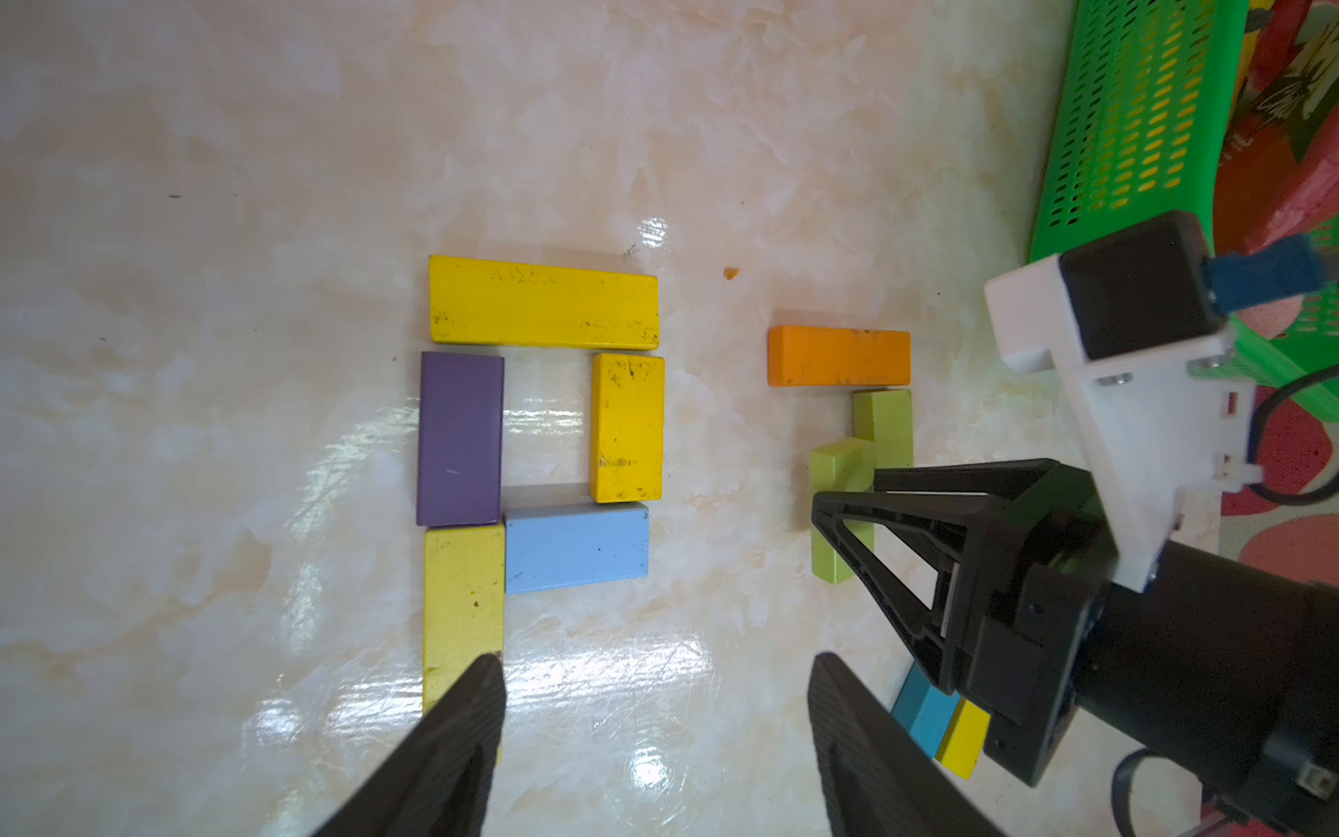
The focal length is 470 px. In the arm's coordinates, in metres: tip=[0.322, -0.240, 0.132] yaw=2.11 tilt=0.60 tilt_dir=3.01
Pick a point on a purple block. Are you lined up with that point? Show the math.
Purple block: at (462, 437)
Spot straight below the gripper: (562, 541)
Error right in the image ≈ -0.037 m
Error up in the image ≈ 0.041 m
Image right, in the arm's axes = (cos(yaw), sin(yaw)) = (cos(2.11), sin(2.11)) = (-0.513, 0.858)
Image up, in the arm's axes = (-sin(yaw), cos(yaw)) = (-0.858, -0.513)
Move = error right × image right + error up × image up = -0.037 × (-0.513, 0.858) + 0.041 × (-0.858, -0.513) = (-0.016, -0.053) m
New position = tip + move = (0.322, -0.240) + (-0.016, -0.053) = (0.306, -0.293) m
Length of the move = √((-0.016)² + (-0.053)²) = 0.055 m
Lined up (within 0.02 m)? 0.055 ≥ 0.02, so no
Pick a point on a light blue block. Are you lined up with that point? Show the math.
Light blue block: at (577, 545)
Spot straight below the gripper: (562, 541)
Error right in the image ≈ 0.006 m
Error up in the image ≈ -0.002 m
Image right, in the arm's axes = (cos(yaw), sin(yaw)) = (cos(2.11), sin(2.11)) = (-0.513, 0.858)
Image up, in the arm's axes = (-sin(yaw), cos(yaw)) = (-0.858, -0.513)
Move = error right × image right + error up × image up = 0.006 × (-0.513, 0.858) + (-0.002) × (-0.858, -0.513) = (-0.001, 0.006) m
New position = tip + move = (0.322, -0.240) + (-0.001, 0.006) = (0.321, -0.234) m
Length of the move = √((-0.001)² + 0.006²) = 0.006 m
Lined up (within 0.02 m)? 0.006 < 0.02, so yes
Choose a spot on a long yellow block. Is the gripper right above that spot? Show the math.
Long yellow block: at (542, 301)
Spot straight below the gripper: (562, 541)
Error right in the image ≈ -0.008 m
Error up in the image ≈ 0.090 m
Image right, in the arm's axes = (cos(yaw), sin(yaw)) = (cos(2.11), sin(2.11)) = (-0.513, 0.858)
Image up, in the arm's axes = (-sin(yaw), cos(yaw)) = (-0.858, -0.513)
Move = error right × image right + error up × image up = -0.008 × (-0.513, 0.858) + 0.090 × (-0.858, -0.513) = (-0.073, -0.053) m
New position = tip + move = (0.322, -0.240) + (-0.073, -0.053) = (0.249, -0.293) m
Length of the move = √((-0.073)² + (-0.053)²) = 0.090 m
Lined up (within 0.02 m)? 0.090 ≥ 0.02, so no
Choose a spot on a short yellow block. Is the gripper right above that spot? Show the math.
Short yellow block: at (625, 427)
Spot straight below the gripper: (562, 541)
Error right in the image ≈ 0.027 m
Error up in the image ≈ 0.043 m
Image right, in the arm's axes = (cos(yaw), sin(yaw)) = (cos(2.11), sin(2.11)) = (-0.513, 0.858)
Image up, in the arm's axes = (-sin(yaw), cos(yaw)) = (-0.858, -0.513)
Move = error right × image right + error up × image up = 0.027 × (-0.513, 0.858) + 0.043 × (-0.858, -0.513) = (-0.051, 0.001) m
New position = tip + move = (0.322, -0.240) + (-0.051, 0.001) = (0.271, -0.239) m
Length of the move = √((-0.051)² + 0.001²) = 0.051 m
Lined up (within 0.02 m)? 0.051 ≥ 0.02, so no
